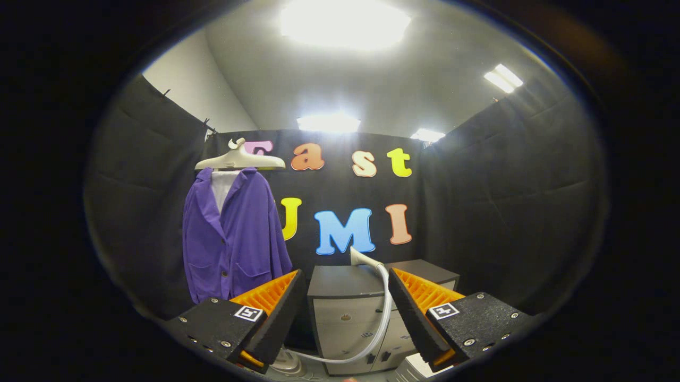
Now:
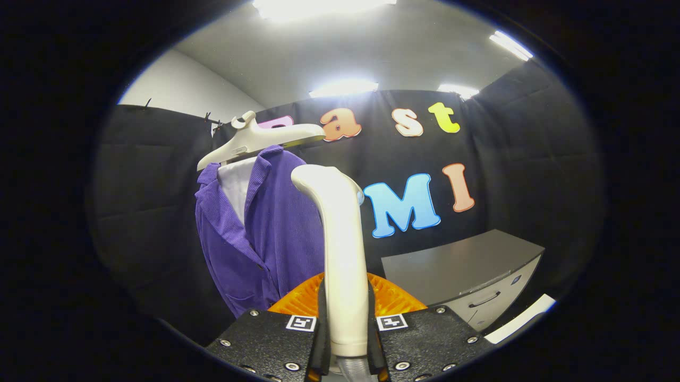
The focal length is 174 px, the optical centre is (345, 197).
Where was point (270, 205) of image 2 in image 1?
[240, 203]
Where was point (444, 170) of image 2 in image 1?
[387, 208]
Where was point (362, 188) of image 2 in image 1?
[313, 213]
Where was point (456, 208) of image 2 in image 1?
[392, 240]
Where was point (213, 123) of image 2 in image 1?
[209, 129]
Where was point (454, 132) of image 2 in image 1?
[405, 176]
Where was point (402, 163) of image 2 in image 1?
[351, 198]
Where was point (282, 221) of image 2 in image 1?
[244, 215]
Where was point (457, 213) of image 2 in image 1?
[393, 244]
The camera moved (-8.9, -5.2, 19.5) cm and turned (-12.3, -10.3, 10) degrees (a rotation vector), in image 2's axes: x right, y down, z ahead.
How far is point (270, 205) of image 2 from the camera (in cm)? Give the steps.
In image 1: (240, 203)
Lens distortion: too large to triangulate
Depth ~ 31.7 cm
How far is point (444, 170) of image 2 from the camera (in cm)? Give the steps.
In image 1: (387, 208)
Lens distortion: too large to triangulate
Depth ~ 82.9 cm
